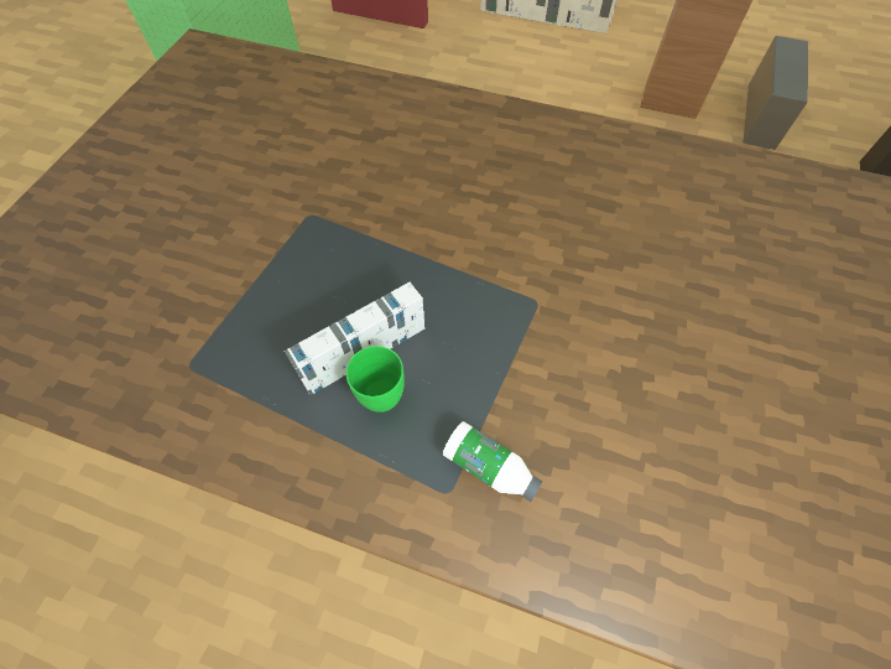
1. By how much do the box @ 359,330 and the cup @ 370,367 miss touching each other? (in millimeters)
21
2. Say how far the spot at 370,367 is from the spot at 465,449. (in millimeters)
183
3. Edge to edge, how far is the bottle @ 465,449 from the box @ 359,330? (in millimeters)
167
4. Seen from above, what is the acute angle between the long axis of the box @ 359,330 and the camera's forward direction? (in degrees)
56
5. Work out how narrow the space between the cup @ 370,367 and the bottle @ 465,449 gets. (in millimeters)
90
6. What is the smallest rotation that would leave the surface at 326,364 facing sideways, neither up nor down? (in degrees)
0
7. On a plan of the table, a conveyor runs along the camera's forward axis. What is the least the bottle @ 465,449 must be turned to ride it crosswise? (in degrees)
34
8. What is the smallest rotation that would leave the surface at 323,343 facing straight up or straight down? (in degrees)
1
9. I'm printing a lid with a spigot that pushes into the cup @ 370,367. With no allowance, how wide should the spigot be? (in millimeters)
71
